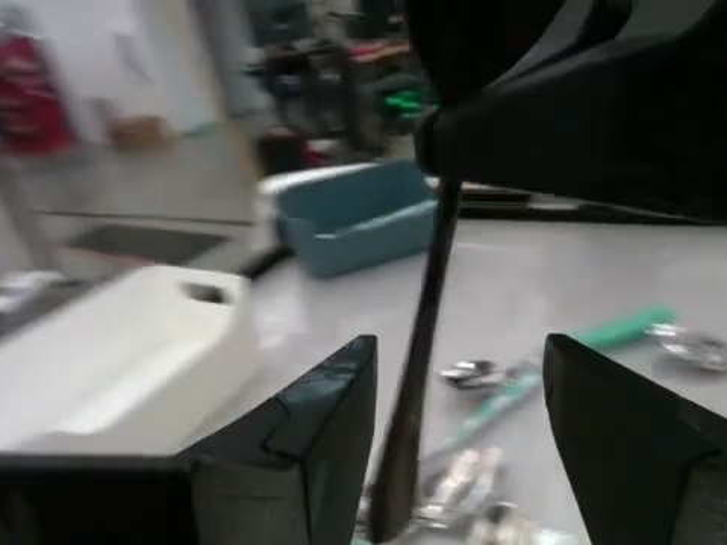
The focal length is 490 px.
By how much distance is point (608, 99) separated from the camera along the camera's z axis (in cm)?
10.5

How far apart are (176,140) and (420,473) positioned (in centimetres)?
543.8

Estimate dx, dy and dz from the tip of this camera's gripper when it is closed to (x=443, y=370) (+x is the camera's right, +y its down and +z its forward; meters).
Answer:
(0.043, 0.058, 0.280)

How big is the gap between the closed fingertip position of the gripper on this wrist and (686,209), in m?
0.069

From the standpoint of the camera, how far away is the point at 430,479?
0.928 feet

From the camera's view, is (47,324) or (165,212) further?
(165,212)

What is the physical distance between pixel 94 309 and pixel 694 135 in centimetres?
45.4

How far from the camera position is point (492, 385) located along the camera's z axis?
1.124 feet

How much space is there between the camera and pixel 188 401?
0.364m

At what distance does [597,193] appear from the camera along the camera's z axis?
11.3 centimetres

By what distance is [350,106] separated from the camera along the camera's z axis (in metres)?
3.671

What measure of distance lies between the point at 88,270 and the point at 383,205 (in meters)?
3.003

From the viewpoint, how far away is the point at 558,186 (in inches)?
4.34

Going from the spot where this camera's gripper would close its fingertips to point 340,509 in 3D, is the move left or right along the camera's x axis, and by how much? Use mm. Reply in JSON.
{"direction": "left", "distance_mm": 25}

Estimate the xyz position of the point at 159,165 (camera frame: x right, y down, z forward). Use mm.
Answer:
(-1934, -1021, 4911)

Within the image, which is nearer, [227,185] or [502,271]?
[502,271]

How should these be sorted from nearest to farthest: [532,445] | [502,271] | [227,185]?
[532,445]
[502,271]
[227,185]

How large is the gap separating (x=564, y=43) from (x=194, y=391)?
336 mm

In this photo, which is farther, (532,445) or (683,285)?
(683,285)

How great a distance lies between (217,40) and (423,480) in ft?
17.176

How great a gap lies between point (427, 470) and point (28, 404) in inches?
12.38

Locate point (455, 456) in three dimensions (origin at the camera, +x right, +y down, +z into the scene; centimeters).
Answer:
(5.8, 11.6, 30.3)

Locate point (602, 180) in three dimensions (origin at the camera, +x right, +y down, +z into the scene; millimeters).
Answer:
(57, -22, 112)

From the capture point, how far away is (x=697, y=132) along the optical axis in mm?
106

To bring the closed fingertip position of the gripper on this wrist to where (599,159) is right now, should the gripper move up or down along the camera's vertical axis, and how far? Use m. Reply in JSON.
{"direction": "up", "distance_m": 0.047}

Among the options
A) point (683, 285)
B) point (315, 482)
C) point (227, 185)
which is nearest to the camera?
point (315, 482)

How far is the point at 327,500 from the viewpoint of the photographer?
0.224 ft
